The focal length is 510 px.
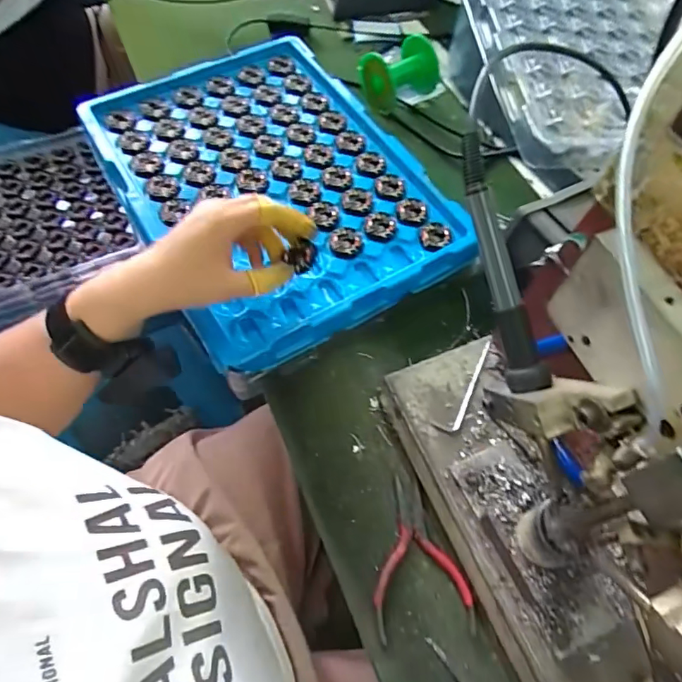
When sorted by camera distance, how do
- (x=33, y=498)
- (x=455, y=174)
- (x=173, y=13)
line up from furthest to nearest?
1. (x=173, y=13)
2. (x=455, y=174)
3. (x=33, y=498)

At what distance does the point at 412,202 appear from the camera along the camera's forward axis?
19.76 inches

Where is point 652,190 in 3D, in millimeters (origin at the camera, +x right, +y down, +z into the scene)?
(160, -77, 258)

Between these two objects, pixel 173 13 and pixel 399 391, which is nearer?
pixel 399 391

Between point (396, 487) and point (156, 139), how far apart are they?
43.0 centimetres

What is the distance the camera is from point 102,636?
0.247 meters

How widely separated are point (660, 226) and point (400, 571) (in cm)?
29.0

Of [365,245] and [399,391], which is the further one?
[365,245]

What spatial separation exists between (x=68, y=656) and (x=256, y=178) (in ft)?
1.384

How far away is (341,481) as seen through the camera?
16.31 inches

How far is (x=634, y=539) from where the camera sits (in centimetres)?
23.1

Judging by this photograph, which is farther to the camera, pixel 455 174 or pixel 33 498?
pixel 455 174

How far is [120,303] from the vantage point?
0.379 meters

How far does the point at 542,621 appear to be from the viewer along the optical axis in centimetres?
31.7

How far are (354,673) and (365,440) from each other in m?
0.312

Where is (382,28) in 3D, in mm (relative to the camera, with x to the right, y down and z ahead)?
(61, -458, 741)

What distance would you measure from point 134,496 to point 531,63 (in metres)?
0.537

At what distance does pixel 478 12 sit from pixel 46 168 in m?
0.614

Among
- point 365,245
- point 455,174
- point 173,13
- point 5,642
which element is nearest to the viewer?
point 5,642

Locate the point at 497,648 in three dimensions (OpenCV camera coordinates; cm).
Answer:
(11.1, 21.9, 36.2)

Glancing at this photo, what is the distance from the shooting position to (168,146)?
0.539 meters

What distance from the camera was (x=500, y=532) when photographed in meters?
0.326

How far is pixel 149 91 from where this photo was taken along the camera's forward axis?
1.883ft
